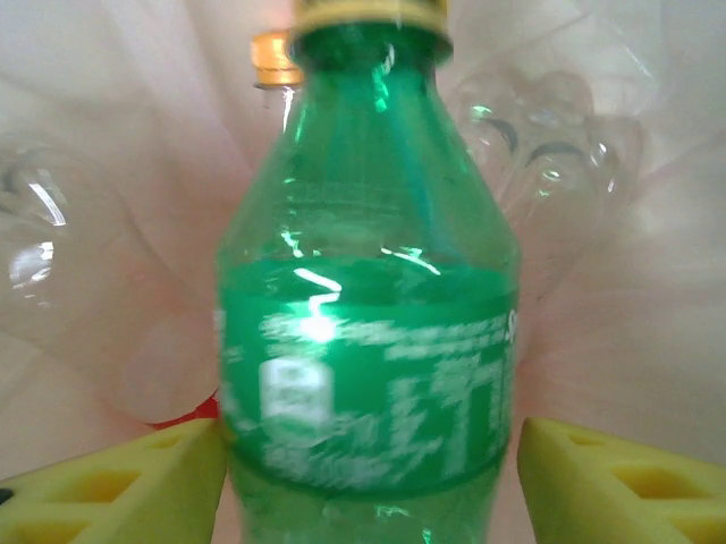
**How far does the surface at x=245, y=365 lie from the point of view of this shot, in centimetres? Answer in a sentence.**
In this image, the depth of the surface at x=245, y=365 is roughly 7.6 centimetres.

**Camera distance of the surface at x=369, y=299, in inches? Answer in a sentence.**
The z-distance from the camera to the surface at x=369, y=299 is 2.7 inches.

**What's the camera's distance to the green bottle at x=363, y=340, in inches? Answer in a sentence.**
The depth of the green bottle at x=363, y=340 is 2.7 inches.

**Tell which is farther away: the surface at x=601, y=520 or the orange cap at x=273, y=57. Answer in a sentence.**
When the surface at x=601, y=520 and the orange cap at x=273, y=57 are compared by camera distance, the farther is the orange cap at x=273, y=57.

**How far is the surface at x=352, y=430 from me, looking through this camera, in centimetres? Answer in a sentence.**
The camera is separated from the surface at x=352, y=430 by 7.1 centimetres.

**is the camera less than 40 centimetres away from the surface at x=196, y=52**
Yes.

